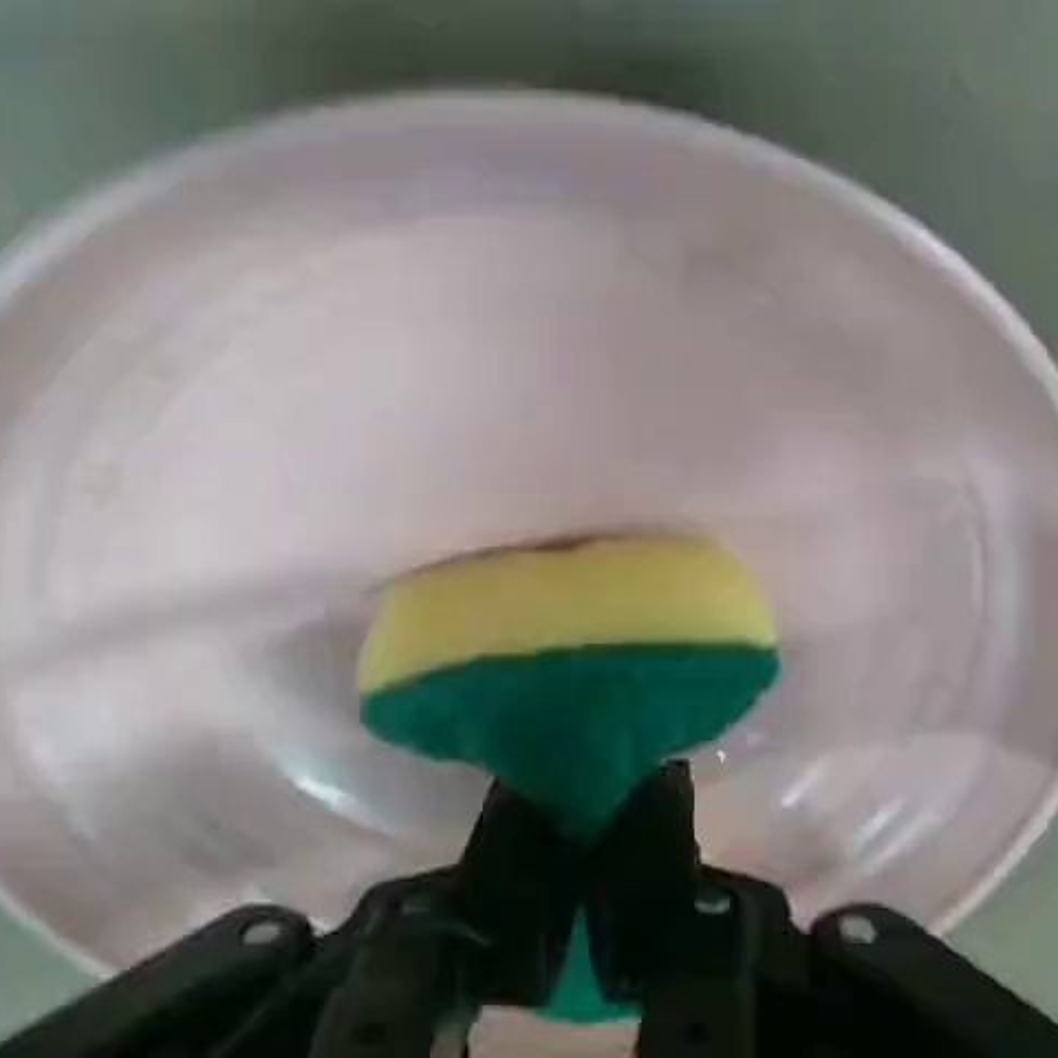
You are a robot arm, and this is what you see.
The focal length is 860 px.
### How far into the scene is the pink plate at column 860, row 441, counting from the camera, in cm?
14 cm

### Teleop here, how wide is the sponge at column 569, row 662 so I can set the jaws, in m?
0.06 m

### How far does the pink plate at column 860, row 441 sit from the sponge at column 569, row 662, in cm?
6 cm

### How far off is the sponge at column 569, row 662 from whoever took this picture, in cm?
14 cm

